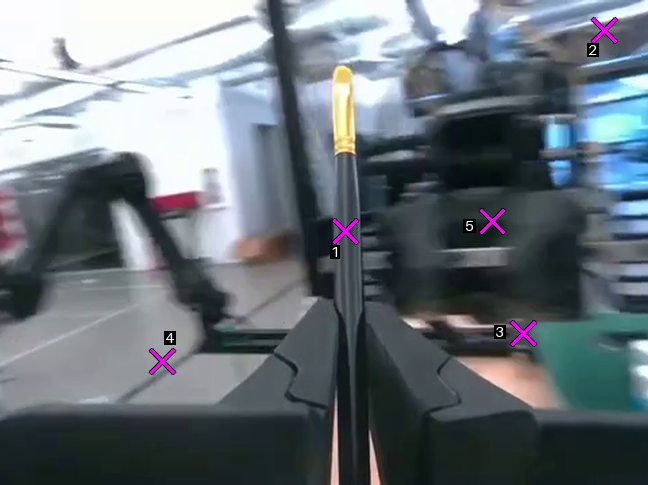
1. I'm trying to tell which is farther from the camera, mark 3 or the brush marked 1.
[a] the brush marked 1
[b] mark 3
b
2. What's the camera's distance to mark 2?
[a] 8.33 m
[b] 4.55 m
b
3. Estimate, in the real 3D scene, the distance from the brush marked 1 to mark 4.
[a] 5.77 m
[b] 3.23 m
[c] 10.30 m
b
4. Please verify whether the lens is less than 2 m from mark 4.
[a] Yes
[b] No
b
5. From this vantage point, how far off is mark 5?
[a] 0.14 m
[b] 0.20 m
b
